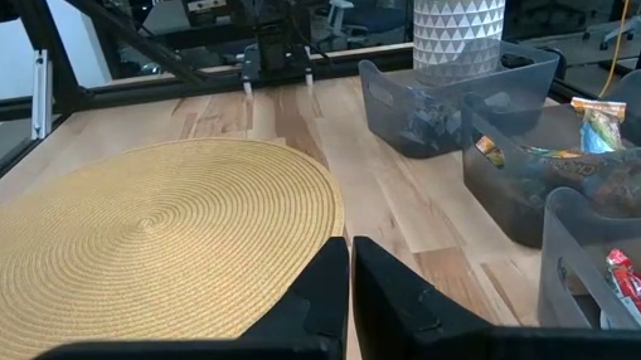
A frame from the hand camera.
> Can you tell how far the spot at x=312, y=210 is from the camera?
37.9 cm
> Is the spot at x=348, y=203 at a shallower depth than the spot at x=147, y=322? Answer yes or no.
no
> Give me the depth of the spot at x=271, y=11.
51.5 cm
